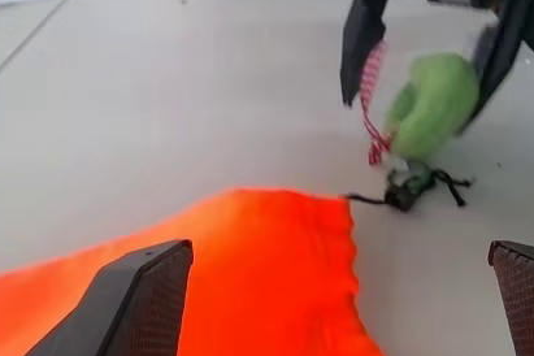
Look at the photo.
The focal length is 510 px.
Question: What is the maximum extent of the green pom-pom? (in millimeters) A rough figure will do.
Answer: 51

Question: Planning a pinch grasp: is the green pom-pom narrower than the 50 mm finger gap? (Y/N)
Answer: Y

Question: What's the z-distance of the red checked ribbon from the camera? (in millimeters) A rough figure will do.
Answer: 258

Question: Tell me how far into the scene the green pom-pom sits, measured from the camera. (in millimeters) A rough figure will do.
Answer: 226

